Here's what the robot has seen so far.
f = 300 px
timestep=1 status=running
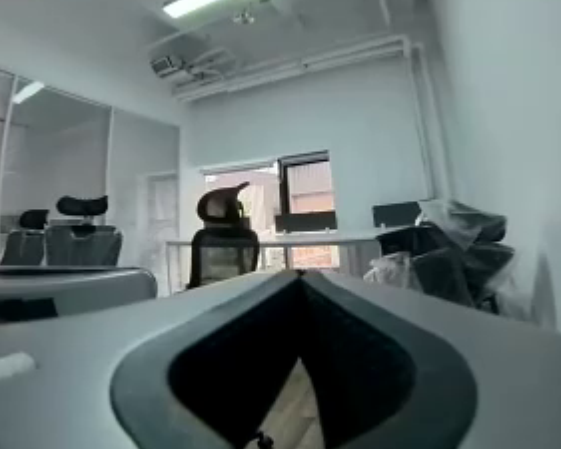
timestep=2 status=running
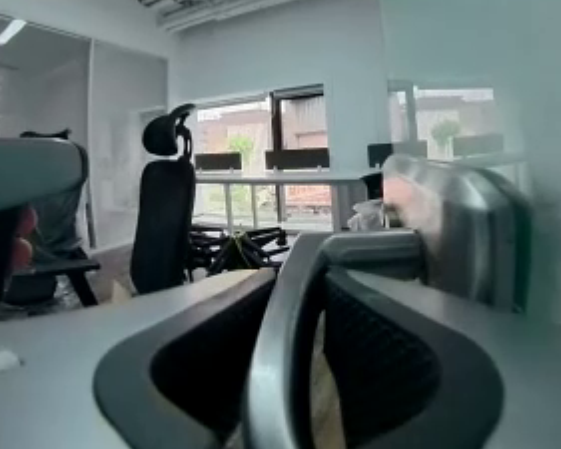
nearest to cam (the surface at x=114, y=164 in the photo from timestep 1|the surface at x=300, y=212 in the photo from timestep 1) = The surface at x=114, y=164 in the photo from timestep 1
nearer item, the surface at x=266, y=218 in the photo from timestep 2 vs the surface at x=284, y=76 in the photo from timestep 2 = The surface at x=284, y=76 in the photo from timestep 2
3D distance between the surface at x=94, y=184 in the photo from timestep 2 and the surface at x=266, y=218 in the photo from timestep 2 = 2.21 m
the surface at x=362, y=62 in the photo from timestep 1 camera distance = 3.36 m
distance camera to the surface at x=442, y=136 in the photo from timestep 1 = 3.05 m
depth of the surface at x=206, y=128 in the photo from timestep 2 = 4.34 m
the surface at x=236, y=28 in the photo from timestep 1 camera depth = 3.83 m
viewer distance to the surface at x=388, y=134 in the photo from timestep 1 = 3.35 m
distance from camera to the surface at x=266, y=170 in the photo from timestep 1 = 4.35 m
